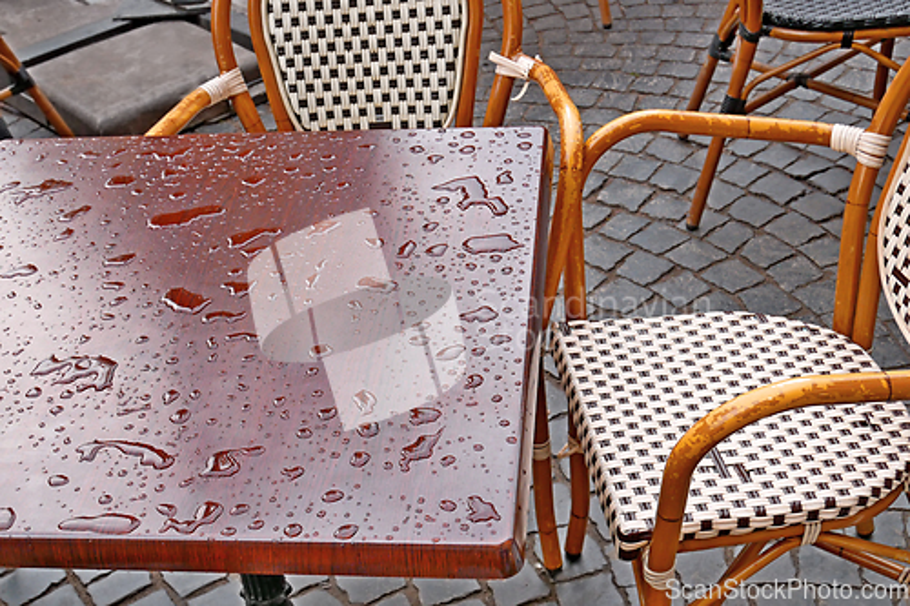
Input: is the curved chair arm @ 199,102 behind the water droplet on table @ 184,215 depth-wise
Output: Yes.
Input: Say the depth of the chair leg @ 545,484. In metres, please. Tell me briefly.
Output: Looks like 1.54 metres.
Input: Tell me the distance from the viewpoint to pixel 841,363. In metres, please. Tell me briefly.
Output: 1.42 metres.
